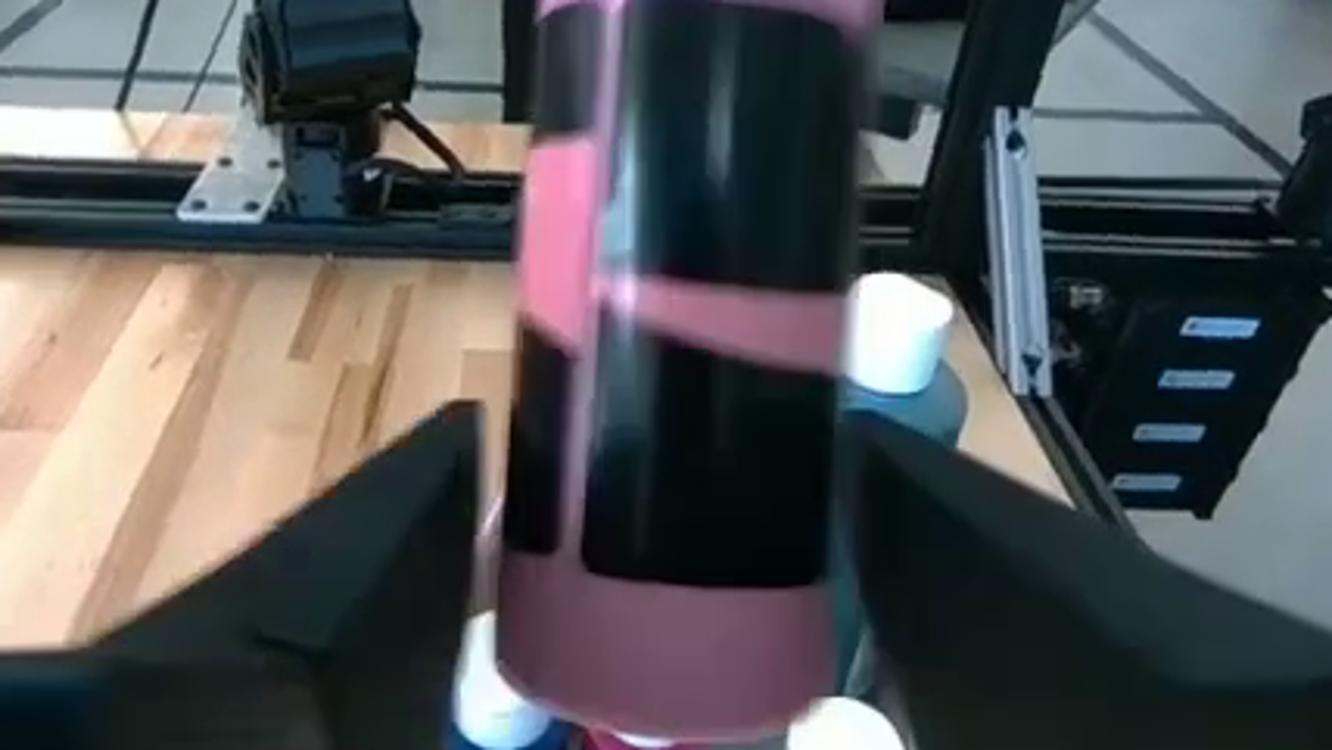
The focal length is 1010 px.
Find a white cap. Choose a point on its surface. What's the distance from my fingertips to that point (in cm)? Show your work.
Where the fingertips would meet: at (662, 447), depth ≈ 11.0 cm
White cap: at (904, 312), depth ≈ 27.0 cm
Forward = object depth − fingertip depth = 27.0 − 11.0 = 16.0 cm
Right of the fingertips ≈ 8.0 cm
Down from the fingertips ≈ -0.8 cm
Distance = √(forward² + right² + down²) = √(16.0² + 8.0² + (-0.8)²) = 17.9 cm
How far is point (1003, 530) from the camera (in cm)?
7.5
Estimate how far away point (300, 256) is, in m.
0.57
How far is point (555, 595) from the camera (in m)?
0.09
